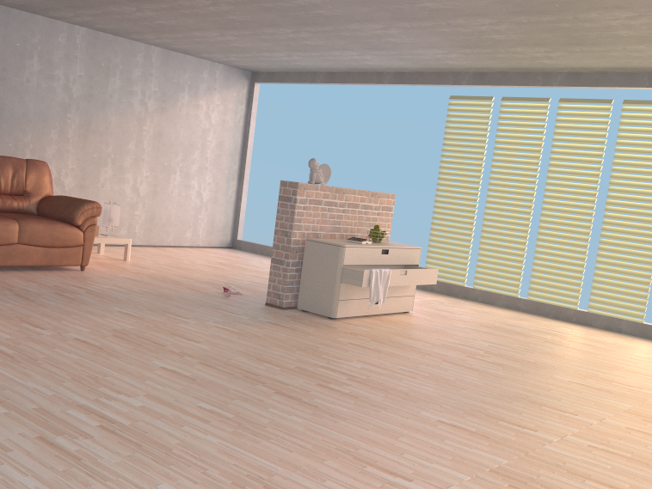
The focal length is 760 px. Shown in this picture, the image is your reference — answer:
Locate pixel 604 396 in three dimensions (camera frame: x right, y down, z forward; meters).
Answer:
(1.70, 0.93, 4.68)

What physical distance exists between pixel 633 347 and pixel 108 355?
4.62 metres

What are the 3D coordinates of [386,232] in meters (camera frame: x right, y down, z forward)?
(0.54, -0.11, 6.81)

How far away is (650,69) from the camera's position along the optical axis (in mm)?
7143

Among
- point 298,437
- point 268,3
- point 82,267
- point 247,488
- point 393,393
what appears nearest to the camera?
point 247,488

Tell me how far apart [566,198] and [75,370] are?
5590 millimetres

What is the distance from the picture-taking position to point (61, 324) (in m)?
4.72

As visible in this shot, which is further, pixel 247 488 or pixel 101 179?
pixel 101 179

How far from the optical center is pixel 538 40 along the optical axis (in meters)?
6.51

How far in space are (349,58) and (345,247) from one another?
127 inches

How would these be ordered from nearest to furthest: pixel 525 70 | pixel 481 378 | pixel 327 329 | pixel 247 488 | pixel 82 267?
pixel 247 488, pixel 481 378, pixel 327 329, pixel 82 267, pixel 525 70

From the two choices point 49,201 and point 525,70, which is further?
point 525,70

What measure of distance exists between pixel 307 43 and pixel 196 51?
6.74 feet

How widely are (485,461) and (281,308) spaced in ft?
10.8

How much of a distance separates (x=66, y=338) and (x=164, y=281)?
103 inches

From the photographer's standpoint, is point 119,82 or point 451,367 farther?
point 119,82

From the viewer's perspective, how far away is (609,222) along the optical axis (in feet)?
24.8

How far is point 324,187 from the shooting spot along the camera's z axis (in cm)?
648

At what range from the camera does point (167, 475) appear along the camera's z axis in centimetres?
262

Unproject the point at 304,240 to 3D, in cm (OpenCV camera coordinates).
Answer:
(-18, -3, 637)

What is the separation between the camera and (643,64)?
22.8 feet

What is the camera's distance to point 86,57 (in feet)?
28.3

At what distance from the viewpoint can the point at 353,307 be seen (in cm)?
628
